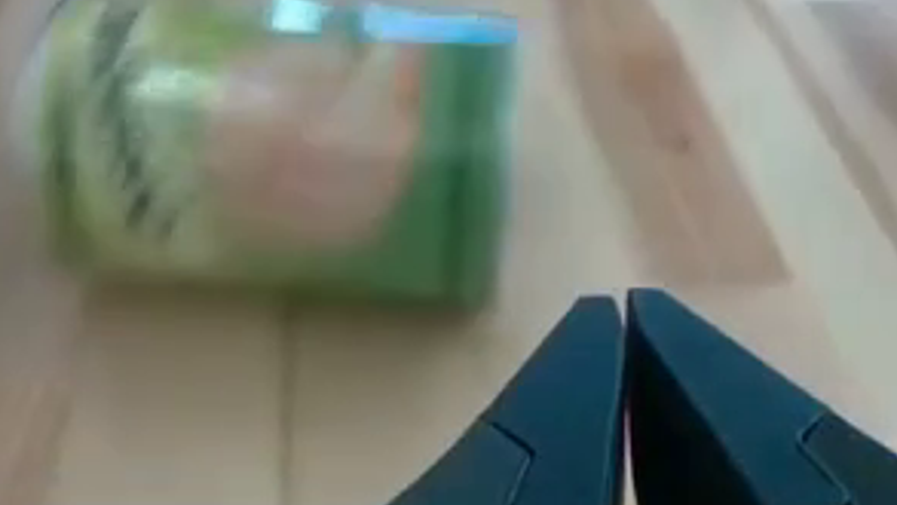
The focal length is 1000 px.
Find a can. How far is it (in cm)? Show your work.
Position in the image: (286, 151)
Opposite edges: (35, 121), (511, 164)
Apparent span = √((511 − 35)² + (164 − 121)²) = 478 px
Physical span ≈ 10.3 cm
Depth = focal length × physical span / apparent span = 1000 × 10.3 / 478 = 21.5 cm
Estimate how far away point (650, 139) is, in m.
0.30
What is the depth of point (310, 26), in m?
0.22
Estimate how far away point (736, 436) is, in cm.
7.2
